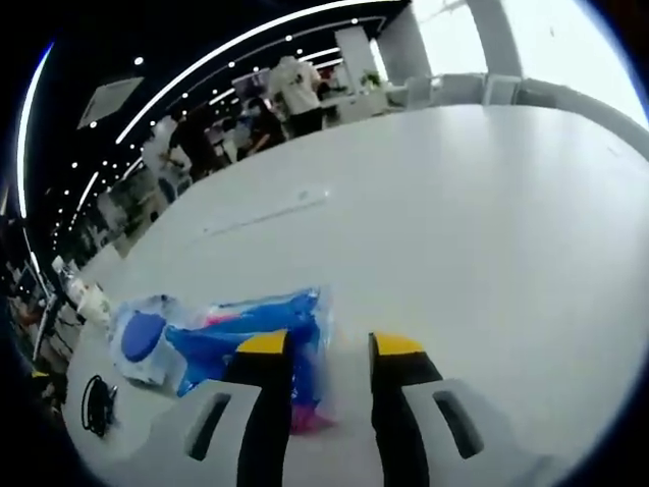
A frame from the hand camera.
<question>Compute the depth of the spot at (344, 206) in camera coordinates. Tell me briefly.</question>
<answer>About 26.0 cm from the camera.</answer>
<question>Compute the depth of the spot at (439, 333) in camera coordinates. Tell me briefly.</question>
<answer>About 11.1 cm from the camera.</answer>
<question>Compute the depth of the spot at (357, 394) in camera coordinates. Tell me briefly.</question>
<answer>About 10.1 cm from the camera.</answer>
<question>Compute the depth of the spot at (327, 123) in camera coordinates. Tell me briefly.</question>
<answer>About 253.6 cm from the camera.</answer>
